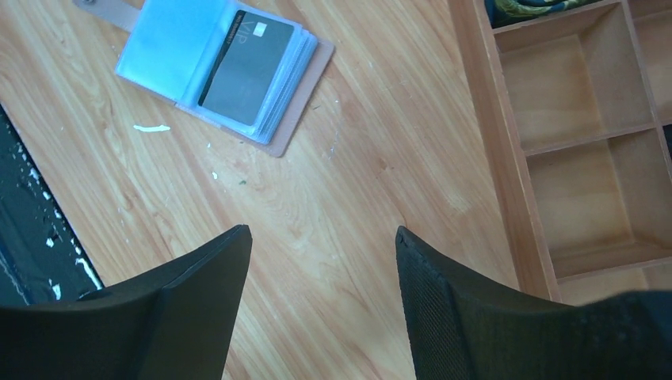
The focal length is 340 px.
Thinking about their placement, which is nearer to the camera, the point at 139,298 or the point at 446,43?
the point at 139,298

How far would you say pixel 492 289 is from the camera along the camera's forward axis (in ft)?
0.261

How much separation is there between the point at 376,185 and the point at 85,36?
11.48 inches

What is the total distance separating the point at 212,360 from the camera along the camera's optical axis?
0.342 feet

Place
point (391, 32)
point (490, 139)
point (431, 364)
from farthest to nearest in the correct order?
point (391, 32)
point (490, 139)
point (431, 364)

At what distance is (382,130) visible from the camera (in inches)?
10.83

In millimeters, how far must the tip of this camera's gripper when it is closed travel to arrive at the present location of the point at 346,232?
129

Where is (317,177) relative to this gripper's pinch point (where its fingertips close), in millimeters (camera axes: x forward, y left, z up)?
(130, 7, 28)

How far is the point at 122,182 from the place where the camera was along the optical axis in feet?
0.972

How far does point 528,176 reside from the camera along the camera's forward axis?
217 mm

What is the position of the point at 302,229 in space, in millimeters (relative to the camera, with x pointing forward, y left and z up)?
(280, 25, -34)

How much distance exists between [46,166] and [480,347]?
0.376m

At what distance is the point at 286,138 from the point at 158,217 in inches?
5.14

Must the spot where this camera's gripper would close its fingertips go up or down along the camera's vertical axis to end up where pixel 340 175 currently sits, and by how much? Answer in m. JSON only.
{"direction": "up", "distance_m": 0.030}

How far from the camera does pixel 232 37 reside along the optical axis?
0.273m

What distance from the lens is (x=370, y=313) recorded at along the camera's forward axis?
0.273m

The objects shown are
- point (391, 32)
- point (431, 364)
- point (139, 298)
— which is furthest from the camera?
point (391, 32)

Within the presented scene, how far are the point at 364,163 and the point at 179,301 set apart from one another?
0.686 feet

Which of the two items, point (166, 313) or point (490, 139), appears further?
point (490, 139)

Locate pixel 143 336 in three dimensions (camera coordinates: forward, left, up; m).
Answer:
(0.067, 0.038, -0.030)

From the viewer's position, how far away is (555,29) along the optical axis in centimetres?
23.8

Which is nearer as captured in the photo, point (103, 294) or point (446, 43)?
point (103, 294)

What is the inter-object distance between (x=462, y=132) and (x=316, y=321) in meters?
0.191

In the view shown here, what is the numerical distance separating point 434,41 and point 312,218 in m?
0.174

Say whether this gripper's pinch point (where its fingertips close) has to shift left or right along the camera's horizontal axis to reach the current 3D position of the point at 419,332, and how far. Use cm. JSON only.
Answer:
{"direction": "right", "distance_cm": 3.2}

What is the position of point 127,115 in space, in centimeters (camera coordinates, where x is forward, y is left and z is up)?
(29.7, 18.1, 6.4)

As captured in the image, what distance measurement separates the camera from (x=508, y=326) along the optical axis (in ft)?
0.168
